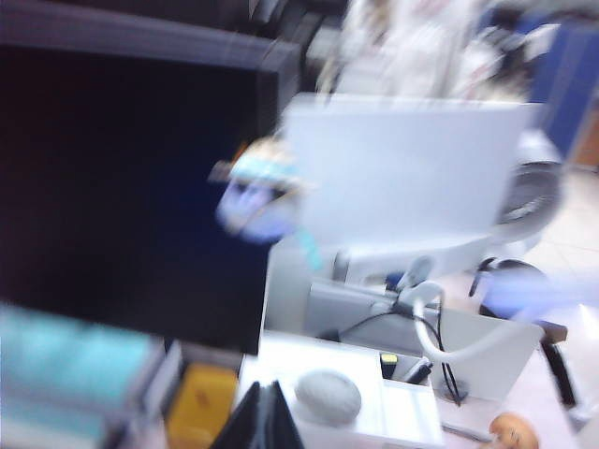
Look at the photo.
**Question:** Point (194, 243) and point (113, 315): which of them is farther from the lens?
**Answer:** point (113, 315)

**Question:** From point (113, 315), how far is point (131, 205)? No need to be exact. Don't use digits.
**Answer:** fourteen centimetres

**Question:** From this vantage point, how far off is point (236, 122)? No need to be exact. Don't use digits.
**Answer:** thirty-three centimetres

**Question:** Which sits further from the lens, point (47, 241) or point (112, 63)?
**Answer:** point (47, 241)

